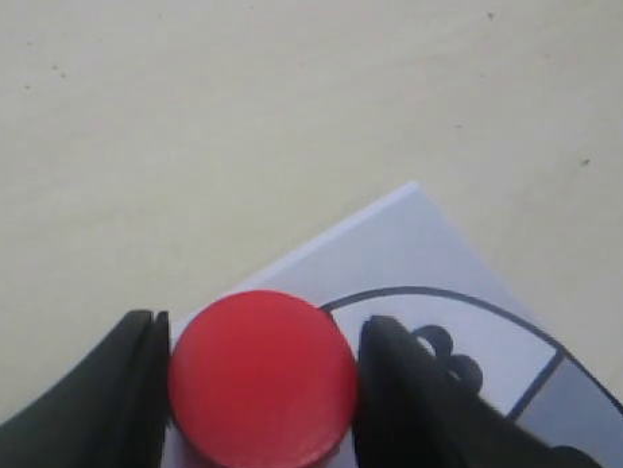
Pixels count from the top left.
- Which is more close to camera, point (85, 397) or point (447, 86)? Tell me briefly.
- From the camera's viewpoint, the closer of point (85, 397) and point (447, 86) is point (85, 397).
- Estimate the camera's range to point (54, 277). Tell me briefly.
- Point (54, 277) sits 182 millimetres from the camera.
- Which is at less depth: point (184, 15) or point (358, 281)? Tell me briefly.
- Between point (184, 15) and point (358, 281), the one closer to the camera is point (358, 281).
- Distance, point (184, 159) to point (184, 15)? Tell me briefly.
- In the real scene, point (184, 159) and point (184, 15) are separated by 72 millimetres, point to point.
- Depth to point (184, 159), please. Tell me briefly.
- In camera coordinates, point (184, 159) has a depth of 210 millimetres.
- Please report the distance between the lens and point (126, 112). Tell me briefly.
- The depth of point (126, 112) is 219 millimetres.
